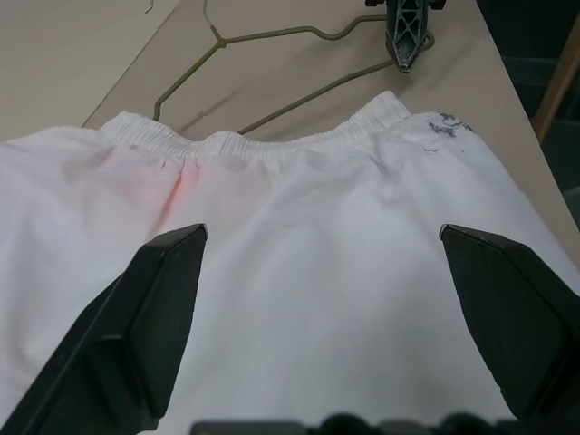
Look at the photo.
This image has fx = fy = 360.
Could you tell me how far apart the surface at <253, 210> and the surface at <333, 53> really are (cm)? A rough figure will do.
22 centimetres
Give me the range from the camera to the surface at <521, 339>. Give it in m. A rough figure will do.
0.07 metres
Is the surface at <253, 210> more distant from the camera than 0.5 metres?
no
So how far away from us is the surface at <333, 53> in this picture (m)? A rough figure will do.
0.35 metres
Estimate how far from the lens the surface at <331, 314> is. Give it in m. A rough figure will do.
0.17 metres
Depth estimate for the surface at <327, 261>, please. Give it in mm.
184 millimetres
